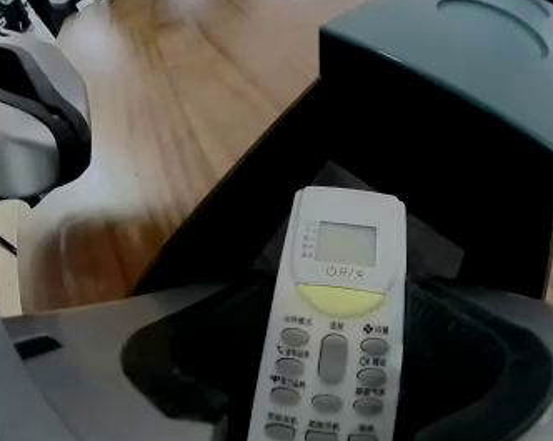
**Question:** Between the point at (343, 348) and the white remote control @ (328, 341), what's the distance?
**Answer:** approximately 6 mm

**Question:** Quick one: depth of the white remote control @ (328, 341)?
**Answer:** approximately 92 mm

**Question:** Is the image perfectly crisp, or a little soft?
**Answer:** A little soft

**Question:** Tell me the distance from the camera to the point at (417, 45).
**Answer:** approximately 86 mm

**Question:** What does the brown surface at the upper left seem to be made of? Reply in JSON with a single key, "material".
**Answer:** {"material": "wood"}

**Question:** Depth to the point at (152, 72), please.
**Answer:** approximately 210 mm

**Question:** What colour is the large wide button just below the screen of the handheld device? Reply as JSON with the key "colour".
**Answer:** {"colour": "yellow"}

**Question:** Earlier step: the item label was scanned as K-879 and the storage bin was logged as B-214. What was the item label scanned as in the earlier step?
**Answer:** K-879

